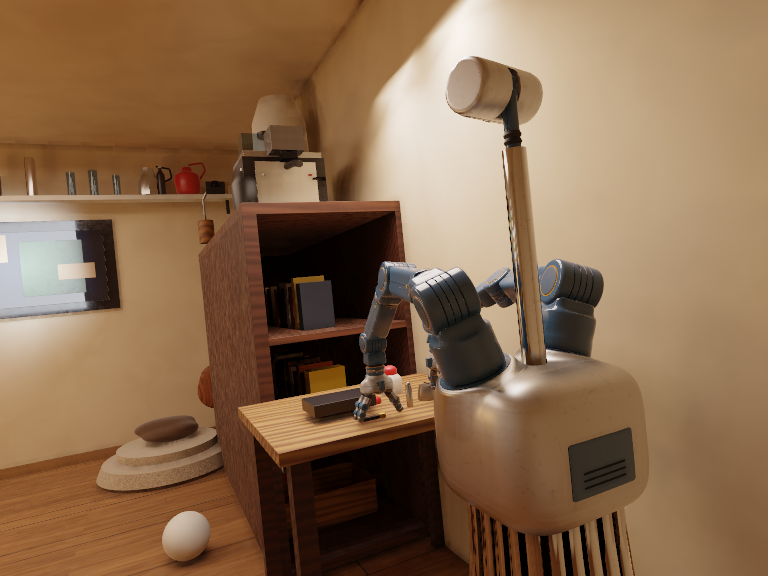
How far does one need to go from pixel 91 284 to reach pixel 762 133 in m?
4.572

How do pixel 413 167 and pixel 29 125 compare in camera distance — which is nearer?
pixel 413 167

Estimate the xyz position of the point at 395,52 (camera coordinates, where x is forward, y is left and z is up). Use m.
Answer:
(2.269, -0.053, 1.093)

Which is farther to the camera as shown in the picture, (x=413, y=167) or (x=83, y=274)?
(x=83, y=274)

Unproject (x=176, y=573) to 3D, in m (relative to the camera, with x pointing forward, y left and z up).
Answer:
(2.258, 0.958, -1.318)

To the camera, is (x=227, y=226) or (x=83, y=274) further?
(x=83, y=274)

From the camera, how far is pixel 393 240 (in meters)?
2.394

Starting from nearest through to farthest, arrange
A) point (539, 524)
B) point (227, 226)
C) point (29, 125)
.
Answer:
point (539, 524), point (227, 226), point (29, 125)

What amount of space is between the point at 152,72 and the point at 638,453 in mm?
3317

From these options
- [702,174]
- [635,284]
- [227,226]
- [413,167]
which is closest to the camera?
[702,174]

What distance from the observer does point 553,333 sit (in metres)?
1.088

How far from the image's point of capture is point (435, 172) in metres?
2.055

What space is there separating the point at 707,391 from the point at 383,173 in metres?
1.766

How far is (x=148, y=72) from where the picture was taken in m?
3.052

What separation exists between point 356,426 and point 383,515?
1233 mm

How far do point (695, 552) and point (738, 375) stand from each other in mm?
465

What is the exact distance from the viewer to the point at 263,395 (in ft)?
6.719

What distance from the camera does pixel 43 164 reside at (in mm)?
4103

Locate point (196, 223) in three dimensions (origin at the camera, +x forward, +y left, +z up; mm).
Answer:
(4601, 1764, 607)

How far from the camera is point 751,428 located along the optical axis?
1.039 metres

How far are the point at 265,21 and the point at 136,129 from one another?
76.67 inches

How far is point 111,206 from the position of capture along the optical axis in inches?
169.50

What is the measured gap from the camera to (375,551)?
2234 mm
